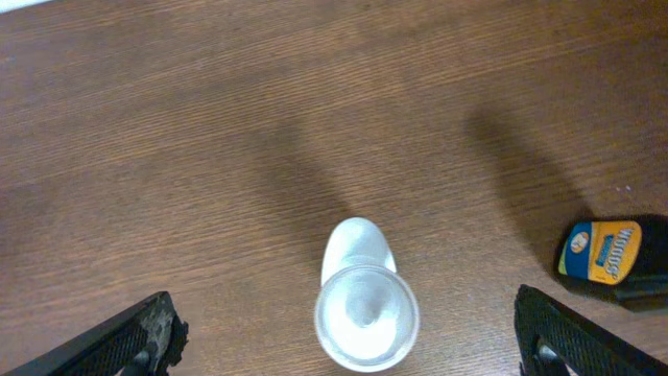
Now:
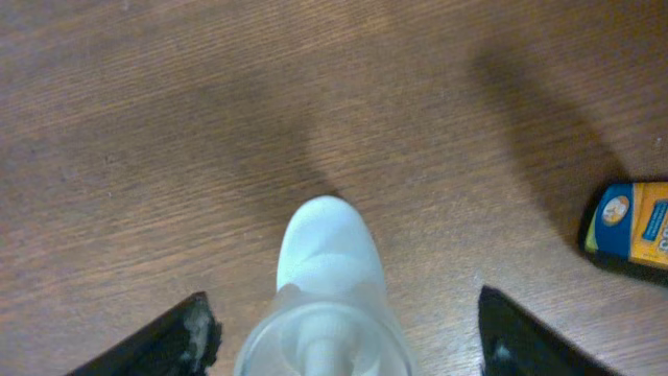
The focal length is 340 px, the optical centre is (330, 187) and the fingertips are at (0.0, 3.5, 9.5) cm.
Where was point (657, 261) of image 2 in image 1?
[605, 282]
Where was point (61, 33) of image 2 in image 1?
[148, 85]
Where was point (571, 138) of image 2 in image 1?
[547, 184]
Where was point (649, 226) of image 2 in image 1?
[600, 254]
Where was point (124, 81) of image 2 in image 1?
[193, 124]
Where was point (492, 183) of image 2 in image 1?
[483, 217]
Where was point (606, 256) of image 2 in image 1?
[573, 280]
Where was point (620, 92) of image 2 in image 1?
[586, 150]
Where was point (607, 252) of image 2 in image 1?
[573, 276]
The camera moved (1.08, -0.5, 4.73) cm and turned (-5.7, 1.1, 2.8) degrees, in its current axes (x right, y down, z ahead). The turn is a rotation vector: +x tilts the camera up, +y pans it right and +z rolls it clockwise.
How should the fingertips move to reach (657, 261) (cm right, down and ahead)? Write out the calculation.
In image 1: (605, 282)
Lens distortion: small
Without the rotation = (605, 282) rotated by (5.7, -1.1, -2.8) degrees = (592, 232)
Disparity in x = 592 - 657 = -65 px
Pixels from centre = 592 - 330 = 262 px
Depth = (focal length * move right - pixels from centre * move ahead) / disparity = (340 * 1.08 - 262 * 4.73) / (-65) = (367.2 - 1239.26) / (-65) = -872.06 / (-65) = 13.4 cm
Right of the camera = (x - centre x) * depth / focal length = (657 - 330) * 13.4 / 340 = 12.9 cm
Down from the camera = (y - centre y) * depth / focal length = (261 - 187) * 13.4 / 340 = 2.9 cm
Offset = (right, down, depth) - fingertips = (12.9, 2.9, 13.4) - (0.0, 3.5, 9.5) = (12.9, -0.6, 3.9) cm
Would the fingertips close on that exact spot? no
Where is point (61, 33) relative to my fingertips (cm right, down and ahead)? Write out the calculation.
In image 1: (148, 85)
Lens distortion: small
Without the rotation = (148, 85) rotated by (5.7, -1.1, -2.8) degrees = (127, 55)
Disparity in x = 127 - 61 = 66 px
Pixels from centre = 127 - 330 = -203 px
Depth = (focal length * move right - pixels from centre * move ahead) / disparity = (340 * 1.08 - (-203) * 4.73) / 66 = (367.2 - (-960.19)) / 66 = 1327.39 / 66 = 20.1 cm
Right of the camera ~ -16.2 cm
Down from the camera ~ -9.2 cm
Offset = (right, down, depth) - fingertips = (-16.2, -9.2, 20.1) - (0.0, 3.5, 9.5) = (-16.2, -12.7, 10.6) cm
Would the fingertips close on that exact spot? no
